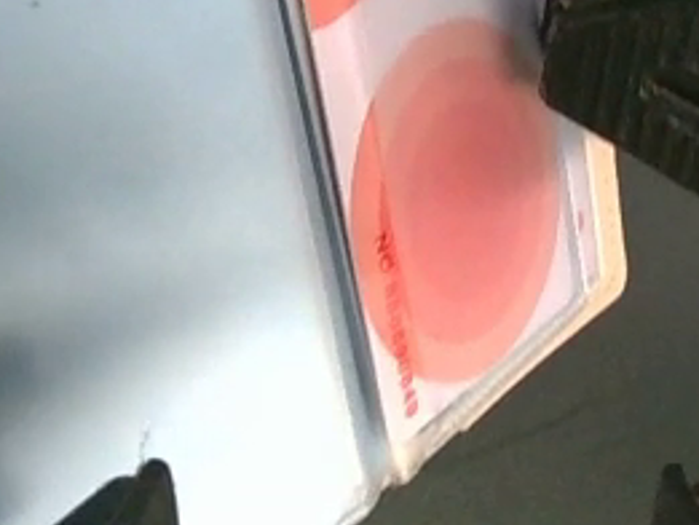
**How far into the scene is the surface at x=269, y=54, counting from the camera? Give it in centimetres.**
12.4 centimetres.

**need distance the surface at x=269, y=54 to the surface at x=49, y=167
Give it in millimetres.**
31 millimetres.

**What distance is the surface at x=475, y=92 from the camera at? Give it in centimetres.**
15.4 centimetres.

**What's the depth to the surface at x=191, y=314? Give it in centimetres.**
12.1 centimetres.

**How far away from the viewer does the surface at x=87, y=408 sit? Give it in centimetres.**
11.3 centimetres.

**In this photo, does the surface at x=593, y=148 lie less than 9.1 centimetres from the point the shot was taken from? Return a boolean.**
False

